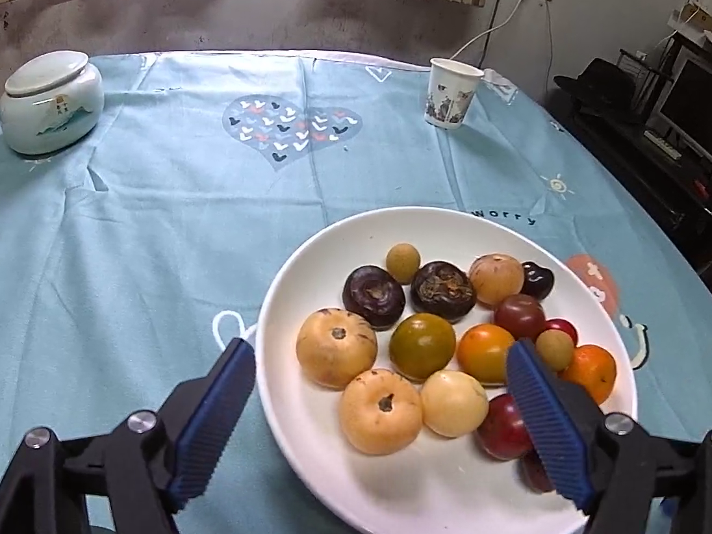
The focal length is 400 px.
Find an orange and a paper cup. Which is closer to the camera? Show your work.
Orange: pixel (590, 373), depth ~ 21.9 cm
Paper cup: pixel (451, 93), depth ~ 48.4 cm
Comparison: 21.9 < 48.4
Closer to the camera: orange
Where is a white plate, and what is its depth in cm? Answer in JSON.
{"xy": [314, 447], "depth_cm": 18.3}
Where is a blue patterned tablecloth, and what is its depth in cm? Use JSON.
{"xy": [152, 227], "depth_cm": 28.3}
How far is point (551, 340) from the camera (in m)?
0.23
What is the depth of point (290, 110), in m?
0.46
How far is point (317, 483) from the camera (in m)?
0.15
